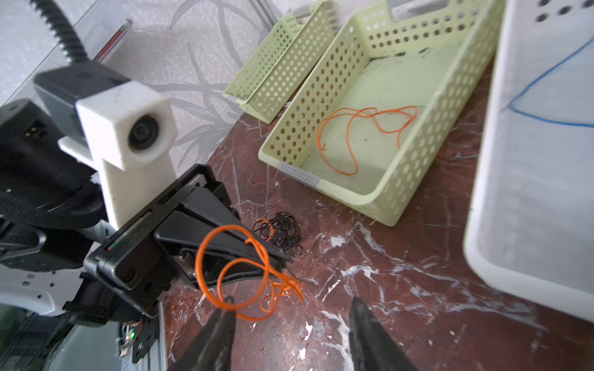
Prompt: If I poke the green basket at 417,61 on its left side, will it slide toward the centre of the photo?
Response: no

Prompt: Laying a cloth over one half of the frame, left or right, which half leaves the part of the green basket at 417,61 covered?
Response: right

